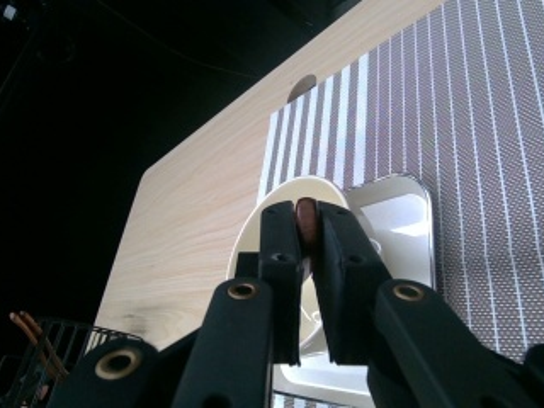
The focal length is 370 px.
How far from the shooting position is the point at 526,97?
229 mm

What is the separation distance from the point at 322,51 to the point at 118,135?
3.675 feet

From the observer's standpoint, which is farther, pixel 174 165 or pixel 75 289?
pixel 75 289

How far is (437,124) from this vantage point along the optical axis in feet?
0.894

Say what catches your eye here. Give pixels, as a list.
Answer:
- bowl [247,247]

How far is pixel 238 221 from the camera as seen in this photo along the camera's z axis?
17.43 inches

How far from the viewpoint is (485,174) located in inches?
9.05

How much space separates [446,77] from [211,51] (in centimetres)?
140.9

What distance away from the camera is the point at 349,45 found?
0.401 m

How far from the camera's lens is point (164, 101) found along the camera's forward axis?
1488 millimetres

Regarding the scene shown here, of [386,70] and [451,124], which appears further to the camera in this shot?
[386,70]

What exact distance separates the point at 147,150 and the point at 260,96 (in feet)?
3.288

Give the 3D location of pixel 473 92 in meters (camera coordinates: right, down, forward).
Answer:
(0.141, -0.078, 0.259)

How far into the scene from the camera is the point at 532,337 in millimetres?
181

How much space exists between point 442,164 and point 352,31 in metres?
0.223

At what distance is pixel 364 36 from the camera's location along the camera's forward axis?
38.4 cm

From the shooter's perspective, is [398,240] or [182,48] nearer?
[398,240]

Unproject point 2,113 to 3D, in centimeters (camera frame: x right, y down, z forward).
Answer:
(-85.1, -28.7, 114.5)
